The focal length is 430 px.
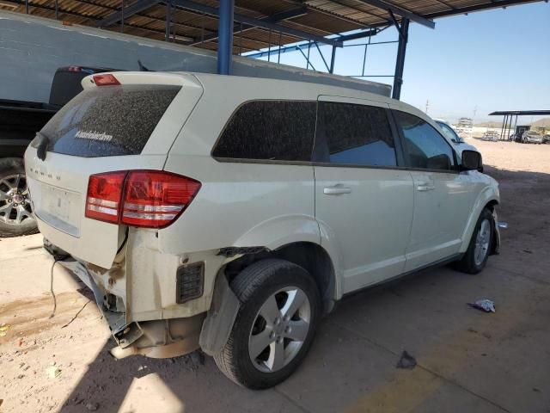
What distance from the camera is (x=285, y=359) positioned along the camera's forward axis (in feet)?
8.94

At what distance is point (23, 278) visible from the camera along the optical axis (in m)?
4.00

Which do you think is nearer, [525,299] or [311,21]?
[525,299]

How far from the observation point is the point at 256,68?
11211 mm

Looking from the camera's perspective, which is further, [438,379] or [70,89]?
[70,89]

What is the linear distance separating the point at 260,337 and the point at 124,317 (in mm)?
792

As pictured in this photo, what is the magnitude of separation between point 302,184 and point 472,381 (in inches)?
70.4

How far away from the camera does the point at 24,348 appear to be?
294 centimetres

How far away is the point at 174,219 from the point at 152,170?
0.85 feet

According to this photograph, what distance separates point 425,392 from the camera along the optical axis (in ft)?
9.06

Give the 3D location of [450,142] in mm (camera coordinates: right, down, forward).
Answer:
(1739, -634, 4230)

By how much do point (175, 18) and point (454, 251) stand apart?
1238 cm

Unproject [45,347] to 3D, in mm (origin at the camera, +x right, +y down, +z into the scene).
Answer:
(-1603, 980, 2980)

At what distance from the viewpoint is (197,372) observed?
2.82m

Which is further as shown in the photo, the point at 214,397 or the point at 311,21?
the point at 311,21

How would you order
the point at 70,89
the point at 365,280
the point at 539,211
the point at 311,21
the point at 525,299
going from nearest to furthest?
the point at 365,280
the point at 525,299
the point at 70,89
the point at 539,211
the point at 311,21

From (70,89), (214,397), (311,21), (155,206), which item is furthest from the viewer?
(311,21)

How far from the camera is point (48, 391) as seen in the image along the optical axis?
100 inches

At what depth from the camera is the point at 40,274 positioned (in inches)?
162

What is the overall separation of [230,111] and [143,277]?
997 mm

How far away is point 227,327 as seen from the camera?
2.32m

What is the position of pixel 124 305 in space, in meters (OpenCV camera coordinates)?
(-0.77, 0.50, 2.18)

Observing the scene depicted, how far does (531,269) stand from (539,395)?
9.59 feet
